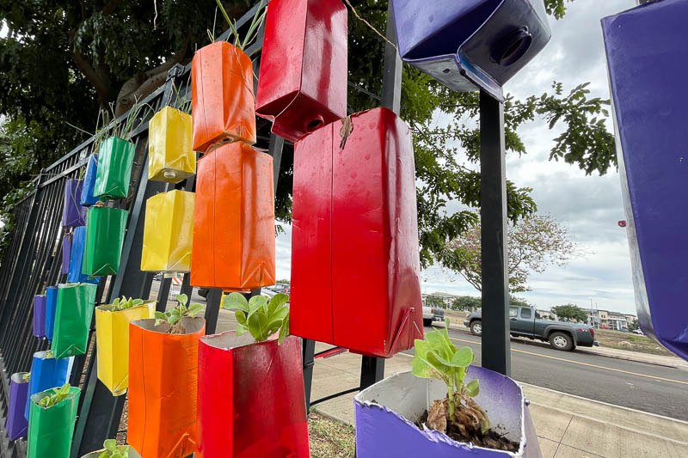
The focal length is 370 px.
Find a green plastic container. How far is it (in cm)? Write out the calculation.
Pixel: (73, 319)
Endpoints: (65, 357), (81, 283)
Size in the image = √((81 − 65)² + (357 − 283)²) = 76 px
True size ≈ 19.3 cm
Depth = focal length × true size ÷ size in the image = 370 × 19.3 ÷ 76 = 94.0 cm
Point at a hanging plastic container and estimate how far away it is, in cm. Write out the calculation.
Pixel: (357, 237)
Endpoints: (357, 113), (359, 352)
Size in the image = √((359 − 357)² + (352 − 113)²) = 239 px
True size ≈ 22.3 cm
Depth = focal length × true size ÷ size in the image = 370 × 22.3 ÷ 239 = 34.5 cm
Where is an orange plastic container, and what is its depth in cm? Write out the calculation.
Pixel: (234, 219)
Endpoints: (230, 290), (236, 142)
Size in the image = √((236 − 230)² + (290 − 142)²) = 148 px
True size ≈ 19.8 cm
Depth = focal length × true size ÷ size in the image = 370 × 19.8 ÷ 148 = 49.5 cm
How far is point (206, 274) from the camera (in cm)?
49.0
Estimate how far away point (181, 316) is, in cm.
55.8
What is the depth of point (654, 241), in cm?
21.8
